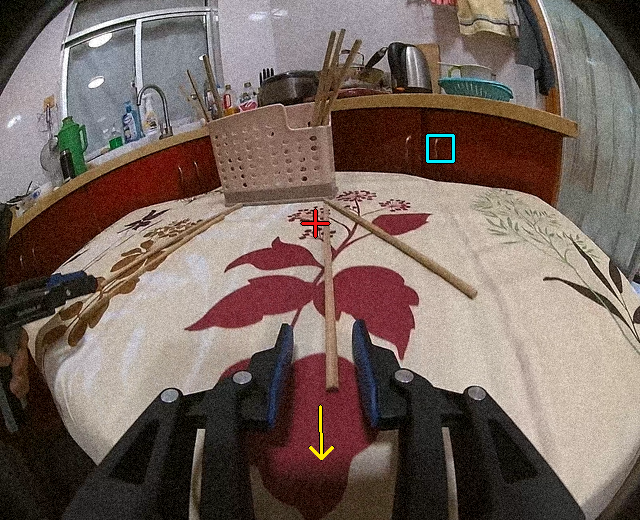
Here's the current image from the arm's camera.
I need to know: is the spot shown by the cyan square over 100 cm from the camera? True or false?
False.
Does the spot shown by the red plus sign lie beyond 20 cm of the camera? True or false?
True.
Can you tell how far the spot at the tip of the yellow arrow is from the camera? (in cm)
~7.9 cm.
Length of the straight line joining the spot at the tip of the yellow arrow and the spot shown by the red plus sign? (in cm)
~23.3 cm.
